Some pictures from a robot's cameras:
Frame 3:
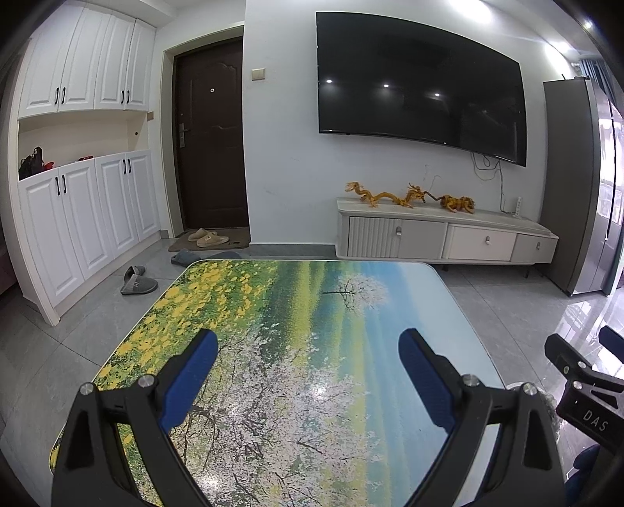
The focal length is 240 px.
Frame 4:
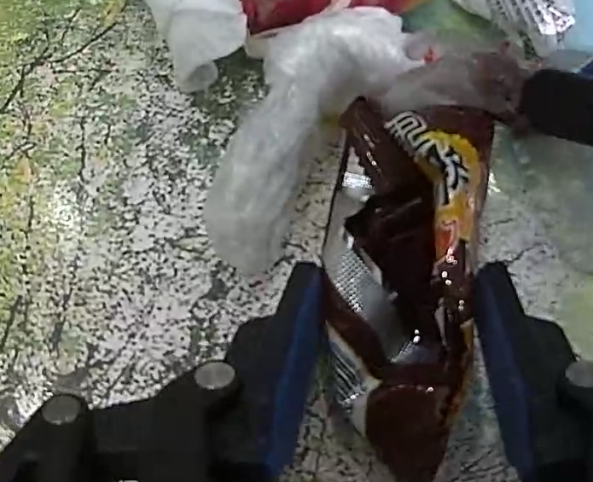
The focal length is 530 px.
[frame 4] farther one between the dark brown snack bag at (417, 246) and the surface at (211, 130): surface at (211, 130)
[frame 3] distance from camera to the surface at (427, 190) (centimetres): 138
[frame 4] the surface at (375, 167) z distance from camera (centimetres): 13
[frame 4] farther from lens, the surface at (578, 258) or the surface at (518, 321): surface at (578, 258)
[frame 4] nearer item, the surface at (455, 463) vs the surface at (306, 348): surface at (306, 348)
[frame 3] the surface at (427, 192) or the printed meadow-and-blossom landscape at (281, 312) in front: printed meadow-and-blossom landscape at (281, 312)
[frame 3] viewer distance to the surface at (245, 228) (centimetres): 222
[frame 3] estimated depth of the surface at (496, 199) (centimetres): 134
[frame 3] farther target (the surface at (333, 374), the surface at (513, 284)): surface at (513, 284)
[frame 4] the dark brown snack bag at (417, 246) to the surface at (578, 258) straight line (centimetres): 7
